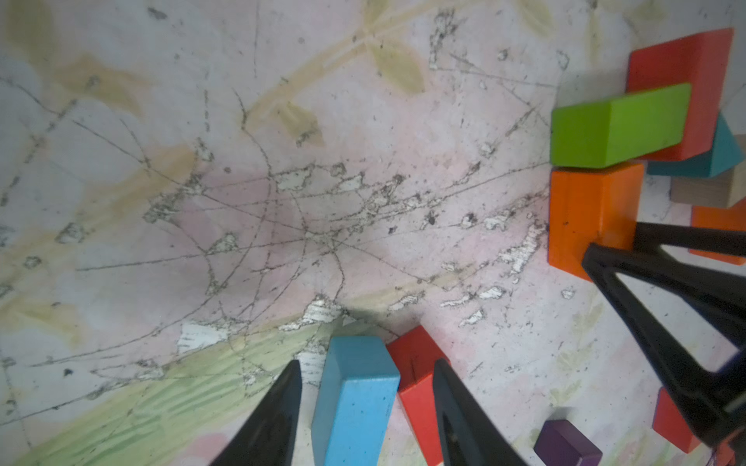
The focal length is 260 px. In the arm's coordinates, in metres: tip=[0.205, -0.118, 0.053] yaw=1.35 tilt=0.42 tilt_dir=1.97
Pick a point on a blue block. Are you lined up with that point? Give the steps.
Blue block: at (354, 395)
Going straight down, the gripper lands at: (340, 313)
Gap right in the image ~ -0.001 m
Gap up in the image ~ -0.021 m
Image right, in the arm's axes = (cos(yaw), sin(yaw)) = (cos(1.35), sin(1.35)) = (0.219, 0.976)
Image up, in the arm's axes = (-sin(yaw), cos(yaw)) = (-0.976, 0.219)
Move = gap right * image right + gap up * image up = -0.001 * (0.219, 0.976) + (-0.021) * (-0.976, 0.219) = (0.020, -0.006) m
Target = tip + move = (0.205, -0.118) + (0.020, -0.006) = (0.225, -0.124) m
Distance to move = sqrt(0.020**2 + (-0.006)**2) = 0.021 m
Lined up (within 0.02 m)? 0.021 >= 0.02, so no
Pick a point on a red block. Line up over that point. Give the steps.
Red block: at (416, 363)
Going straight down, the gripper lands at: (340, 313)
Gap right in the image ~ 0.033 m
Gap up in the image ~ -0.021 m
Image right, in the arm's axes = (cos(yaw), sin(yaw)) = (cos(1.35), sin(1.35)) = (0.219, 0.976)
Image up, in the arm's axes = (-sin(yaw), cos(yaw)) = (-0.976, 0.219)
Move = gap right * image right + gap up * image up = 0.033 * (0.219, 0.976) + (-0.021) * (-0.976, 0.219) = (0.028, 0.028) m
Target = tip + move = (0.205, -0.118) + (0.028, 0.028) = (0.233, -0.090) m
Distance to move = sqrt(0.028**2 + 0.028**2) = 0.040 m
Lined up already (within 0.02 m)? 0.040 >= 0.02, so no
